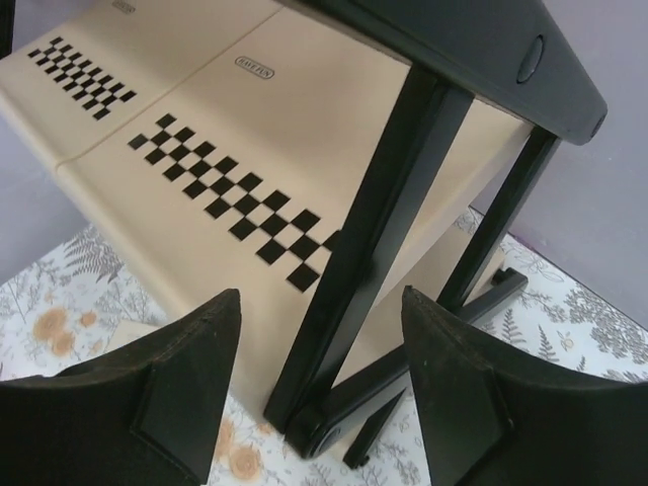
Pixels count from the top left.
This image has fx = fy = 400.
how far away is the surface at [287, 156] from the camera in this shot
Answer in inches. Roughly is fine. 9 in
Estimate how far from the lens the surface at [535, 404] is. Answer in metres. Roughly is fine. 0.06 m
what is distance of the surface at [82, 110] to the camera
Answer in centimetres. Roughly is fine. 31 cm
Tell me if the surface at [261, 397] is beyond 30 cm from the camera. no
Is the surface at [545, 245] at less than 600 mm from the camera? yes
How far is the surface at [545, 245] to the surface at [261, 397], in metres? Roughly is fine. 0.35 m
